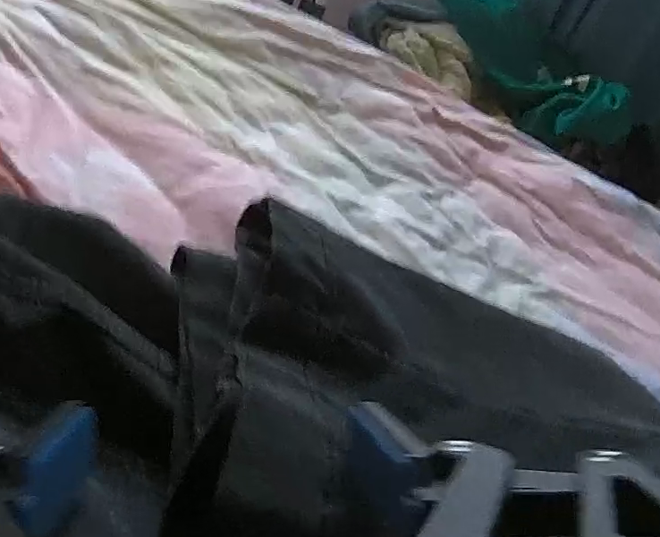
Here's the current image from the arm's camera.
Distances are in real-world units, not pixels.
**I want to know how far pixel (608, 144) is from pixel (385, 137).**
approximately 111.7 centimeters

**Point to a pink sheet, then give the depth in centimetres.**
(218, 98), 49.3 centimeters

